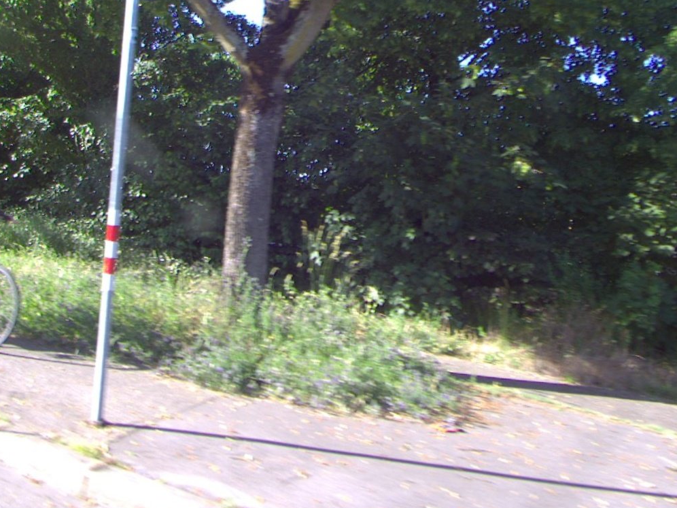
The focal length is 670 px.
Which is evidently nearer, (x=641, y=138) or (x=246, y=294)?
(x=246, y=294)

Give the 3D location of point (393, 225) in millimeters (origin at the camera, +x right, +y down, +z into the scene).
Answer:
(931, -488, 11830)

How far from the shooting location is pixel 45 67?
1400 cm

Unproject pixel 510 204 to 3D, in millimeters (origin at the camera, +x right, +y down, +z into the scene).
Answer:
(2958, -833, 11919)

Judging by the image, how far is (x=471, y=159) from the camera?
9290 millimetres

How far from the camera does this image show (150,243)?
1160 cm

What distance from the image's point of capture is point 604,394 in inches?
293

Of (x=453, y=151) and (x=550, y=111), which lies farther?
(x=550, y=111)

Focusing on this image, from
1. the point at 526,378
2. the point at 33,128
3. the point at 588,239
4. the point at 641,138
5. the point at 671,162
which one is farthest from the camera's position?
the point at 33,128

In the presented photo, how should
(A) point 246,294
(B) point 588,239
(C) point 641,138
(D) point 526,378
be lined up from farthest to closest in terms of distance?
(C) point 641,138
(B) point 588,239
(D) point 526,378
(A) point 246,294

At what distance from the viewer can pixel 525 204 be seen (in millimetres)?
10506

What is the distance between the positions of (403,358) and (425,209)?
3711mm

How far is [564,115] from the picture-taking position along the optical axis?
38.6ft

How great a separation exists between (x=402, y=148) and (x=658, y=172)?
388 centimetres

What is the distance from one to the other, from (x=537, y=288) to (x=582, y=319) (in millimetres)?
752

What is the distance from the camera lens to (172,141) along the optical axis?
11.9m

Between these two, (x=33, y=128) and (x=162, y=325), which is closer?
(x=162, y=325)

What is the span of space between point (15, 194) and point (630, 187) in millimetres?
15281

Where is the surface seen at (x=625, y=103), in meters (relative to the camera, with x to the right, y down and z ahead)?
(4.05, -2.07, 9.87)

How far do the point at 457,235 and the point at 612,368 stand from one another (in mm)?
2805

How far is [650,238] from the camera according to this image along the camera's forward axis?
9.27 m

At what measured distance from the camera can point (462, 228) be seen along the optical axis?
10.5m

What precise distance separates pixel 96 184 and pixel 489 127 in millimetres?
7472
